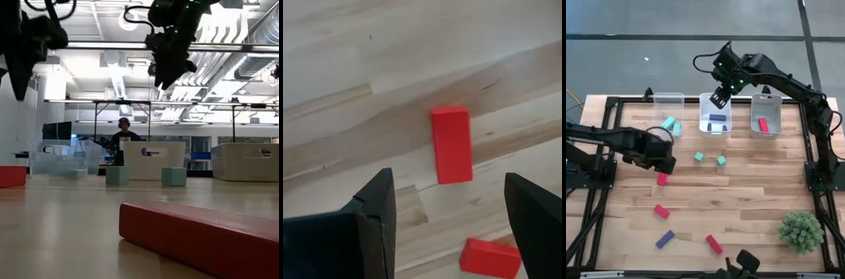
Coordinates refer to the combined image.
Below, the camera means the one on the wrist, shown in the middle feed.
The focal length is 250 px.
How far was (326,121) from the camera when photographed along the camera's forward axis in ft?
0.732

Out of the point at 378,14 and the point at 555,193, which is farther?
the point at 555,193

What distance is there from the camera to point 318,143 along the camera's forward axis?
228 mm

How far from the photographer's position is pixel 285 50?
0.683ft

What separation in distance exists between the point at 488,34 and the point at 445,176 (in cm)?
12.5

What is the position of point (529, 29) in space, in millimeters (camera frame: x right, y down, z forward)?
(92, -94, 207)

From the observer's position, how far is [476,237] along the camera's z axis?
25.8cm

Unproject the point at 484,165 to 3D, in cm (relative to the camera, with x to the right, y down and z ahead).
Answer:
(6.0, 2.5, 23.8)

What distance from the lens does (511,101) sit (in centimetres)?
22.3

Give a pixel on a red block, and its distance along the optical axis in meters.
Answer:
[452,145], 0.203 meters

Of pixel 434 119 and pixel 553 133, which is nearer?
pixel 434 119

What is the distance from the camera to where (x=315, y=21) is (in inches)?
8.00

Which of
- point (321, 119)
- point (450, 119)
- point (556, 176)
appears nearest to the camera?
point (450, 119)

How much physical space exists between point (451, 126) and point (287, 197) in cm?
16.4

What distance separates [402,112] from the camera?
223 millimetres

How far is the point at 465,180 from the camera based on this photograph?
21.0 centimetres

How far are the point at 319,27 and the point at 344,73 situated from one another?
0.038 m

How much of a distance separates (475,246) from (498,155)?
0.097 metres
